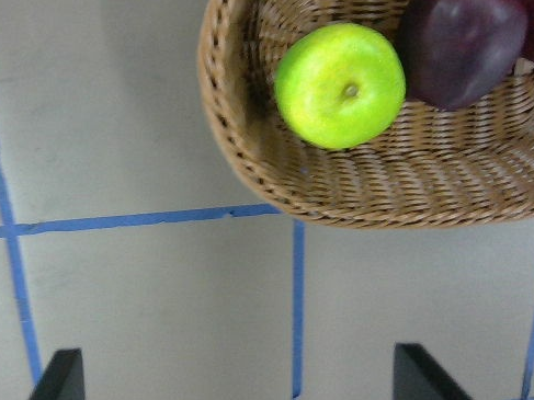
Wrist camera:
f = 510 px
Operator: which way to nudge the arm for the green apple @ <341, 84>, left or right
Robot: For the green apple @ <341, 84>, it's right.
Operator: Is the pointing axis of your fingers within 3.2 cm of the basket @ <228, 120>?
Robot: no
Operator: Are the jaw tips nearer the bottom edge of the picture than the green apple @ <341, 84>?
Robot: Yes.
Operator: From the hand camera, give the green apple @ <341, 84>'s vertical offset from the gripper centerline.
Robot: Approximately 9.5 cm up.
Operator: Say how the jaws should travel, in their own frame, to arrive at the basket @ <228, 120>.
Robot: Move the gripper 0.7 cm right, 7.4 cm up and 17.5 cm forward.
